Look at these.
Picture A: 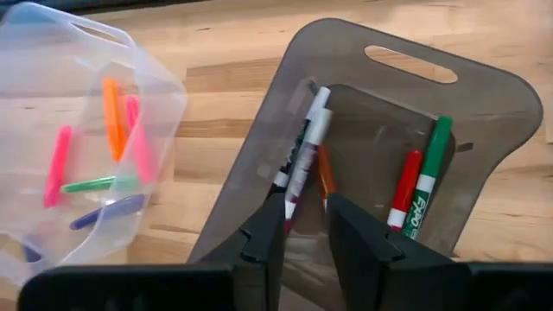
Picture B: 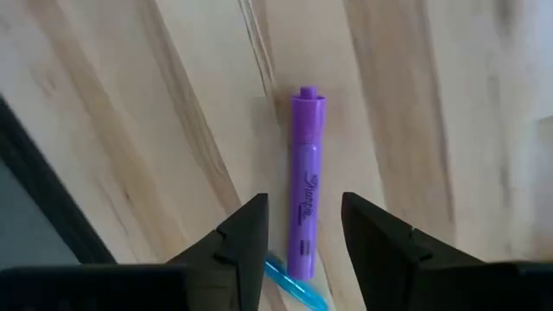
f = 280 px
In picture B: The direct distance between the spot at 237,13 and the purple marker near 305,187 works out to 97 mm.
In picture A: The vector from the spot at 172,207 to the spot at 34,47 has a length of 267 mm.
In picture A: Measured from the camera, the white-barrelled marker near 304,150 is 229 mm away.
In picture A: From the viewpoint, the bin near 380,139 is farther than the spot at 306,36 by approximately 56 mm.
